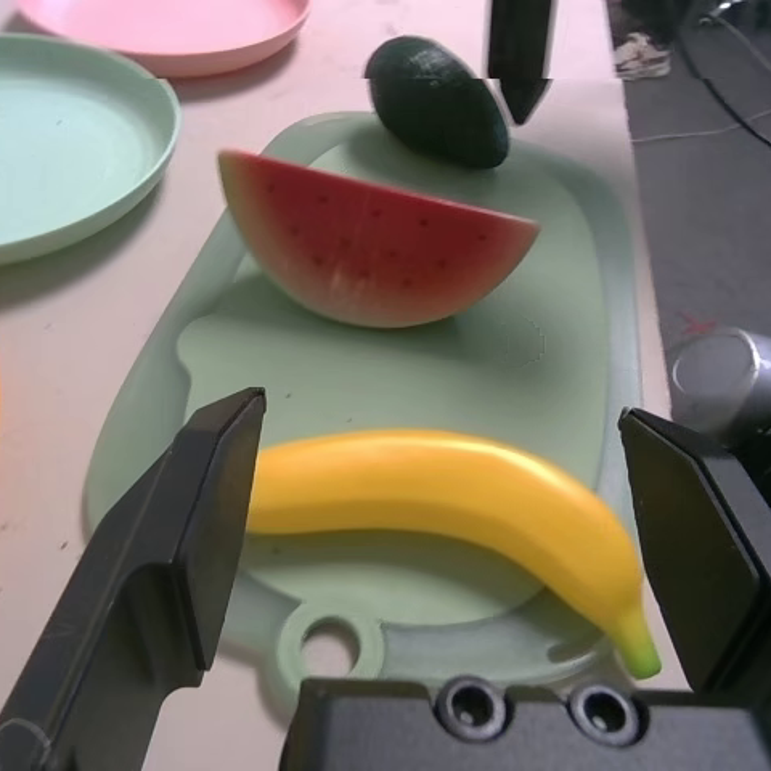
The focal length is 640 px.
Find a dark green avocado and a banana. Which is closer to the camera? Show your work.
Dark green avocado: pixel (431, 103), depth ≈ 35.3 cm
Banana: pixel (477, 490), depth ≈ 20.9 cm
Depths: 20.9 < 35.3
Closer to the camera: banana
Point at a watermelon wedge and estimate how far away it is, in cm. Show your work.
Position in the image: (370, 256)
Edges: (236, 222), (497, 285)
Apparent span = √((497 - 236)² + (285 - 222)²) = 268 px
Actual span ≈ 11.0 cm
Distance = focal length × actual span / apparent span = 640 × 11.0 / 268 = 26.3 cm
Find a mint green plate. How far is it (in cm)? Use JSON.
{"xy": [21, 143], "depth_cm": 34.3}
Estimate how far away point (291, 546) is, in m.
0.22
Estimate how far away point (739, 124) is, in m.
1.99
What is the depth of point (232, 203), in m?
0.25
